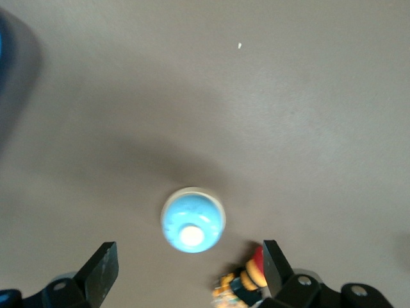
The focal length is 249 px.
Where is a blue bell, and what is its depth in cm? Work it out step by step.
Pixel: (192, 220)
Edge pixels: (193, 186), (193, 253)
Apparent size = 253 - 186 = 67 px
Actual size ≈ 6.4 cm
Depth = focal length × actual size / apparent size = 249 × 6.4 / 67 = 23.8 cm
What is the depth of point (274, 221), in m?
0.27
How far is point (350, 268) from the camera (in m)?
0.28
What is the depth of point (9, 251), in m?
0.28
